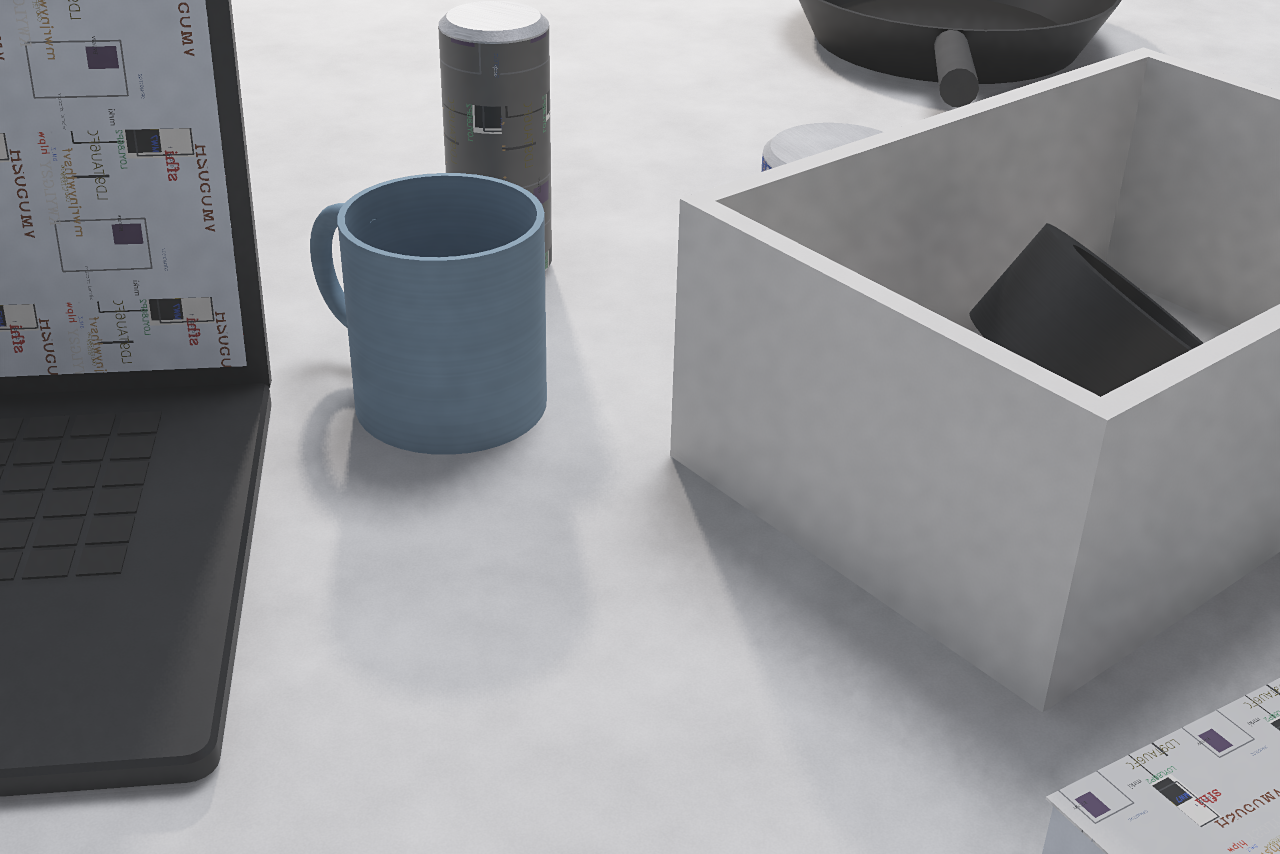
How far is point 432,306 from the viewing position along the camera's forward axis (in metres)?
0.616

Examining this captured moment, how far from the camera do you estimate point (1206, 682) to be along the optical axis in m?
0.543

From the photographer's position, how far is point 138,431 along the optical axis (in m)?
0.641

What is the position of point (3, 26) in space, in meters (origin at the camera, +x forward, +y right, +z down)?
(0.602, -0.250, -0.157)

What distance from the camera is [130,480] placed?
24.07 inches

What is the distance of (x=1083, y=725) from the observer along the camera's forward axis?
20.62 inches

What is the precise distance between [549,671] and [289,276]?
1.092 feet

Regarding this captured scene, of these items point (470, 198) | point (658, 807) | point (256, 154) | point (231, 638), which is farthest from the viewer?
point (256, 154)

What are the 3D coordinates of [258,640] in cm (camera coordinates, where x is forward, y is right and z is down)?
(55.2, -13.8, 7.7)

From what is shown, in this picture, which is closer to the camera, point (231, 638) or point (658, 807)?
point (658, 807)

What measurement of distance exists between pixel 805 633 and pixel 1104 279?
7.16 inches

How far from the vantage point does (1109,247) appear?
798mm

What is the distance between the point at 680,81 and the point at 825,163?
0.439 m

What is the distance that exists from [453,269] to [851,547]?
7.50 inches

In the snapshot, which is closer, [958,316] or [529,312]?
[529,312]

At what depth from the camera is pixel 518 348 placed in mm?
644

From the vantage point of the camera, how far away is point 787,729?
0.519m
